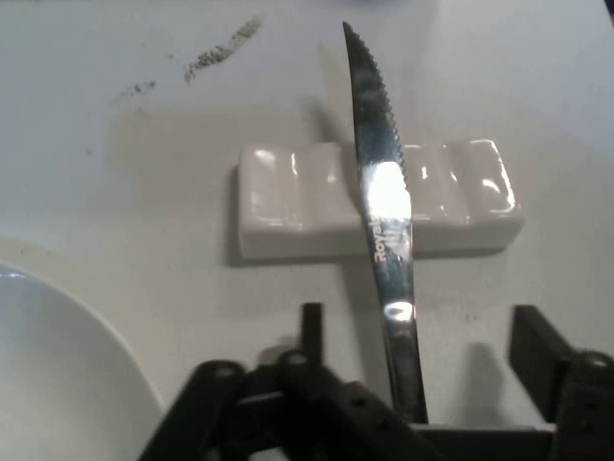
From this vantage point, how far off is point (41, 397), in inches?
7.4 inches or so.
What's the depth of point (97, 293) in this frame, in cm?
It's about 21.2 centimeters away.
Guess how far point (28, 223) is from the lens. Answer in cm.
Looks like 22.2 centimeters.
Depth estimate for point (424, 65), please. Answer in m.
Estimated at 0.271 meters.
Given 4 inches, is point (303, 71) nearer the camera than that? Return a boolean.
false
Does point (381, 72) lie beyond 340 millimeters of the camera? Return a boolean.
false
